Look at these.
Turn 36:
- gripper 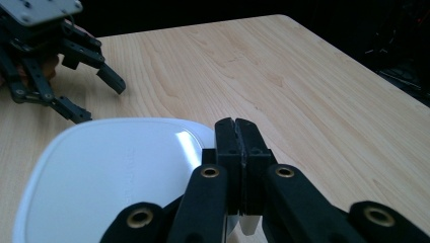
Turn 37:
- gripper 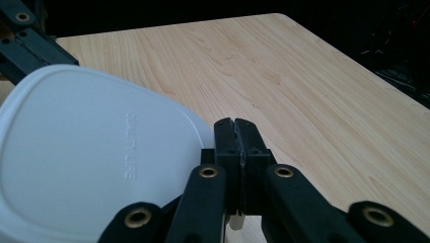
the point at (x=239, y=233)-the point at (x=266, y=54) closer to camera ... point at (x=239, y=233)
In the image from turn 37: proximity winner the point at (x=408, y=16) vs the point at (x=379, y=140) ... point at (x=379, y=140)
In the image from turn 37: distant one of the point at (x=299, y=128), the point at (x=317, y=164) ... point at (x=299, y=128)
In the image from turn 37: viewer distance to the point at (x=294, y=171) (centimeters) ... 7
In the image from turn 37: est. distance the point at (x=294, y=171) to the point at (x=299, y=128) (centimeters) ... 23
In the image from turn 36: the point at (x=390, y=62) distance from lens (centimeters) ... 164
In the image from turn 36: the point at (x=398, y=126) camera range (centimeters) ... 30
